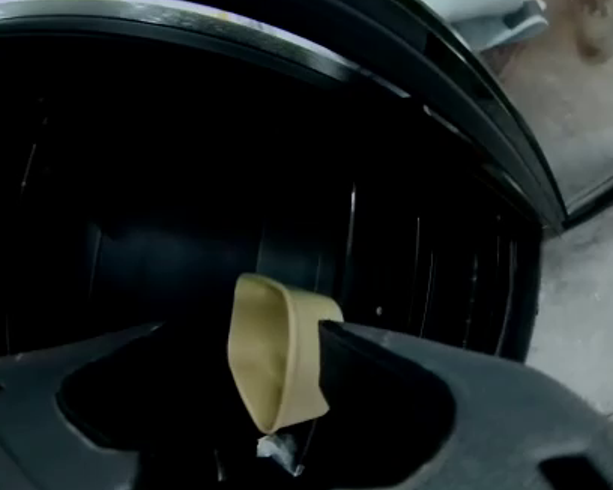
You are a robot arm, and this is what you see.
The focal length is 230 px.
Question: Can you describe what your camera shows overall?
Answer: Two dark grey gripper fingers reach in from the bottom, with a hollow tan piece between them. Behind it is a dark interior with thin shiny lines and a curved edge. A pale, greyish surface is visible off to the right.

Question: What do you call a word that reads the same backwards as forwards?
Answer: A palindrome

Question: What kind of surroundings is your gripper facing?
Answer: It is facing a dark, black-walled space with a curved rim, and a pale surface shows outside it.

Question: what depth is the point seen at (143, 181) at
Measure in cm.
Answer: 29.9 cm

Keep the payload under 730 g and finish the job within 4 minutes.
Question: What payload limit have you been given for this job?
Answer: The payload must stay under 730 g.

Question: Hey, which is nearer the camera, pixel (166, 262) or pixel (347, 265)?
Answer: Pixel (166, 262)

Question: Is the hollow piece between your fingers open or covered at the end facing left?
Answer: Open

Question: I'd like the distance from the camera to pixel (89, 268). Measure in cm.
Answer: 27.1 cm

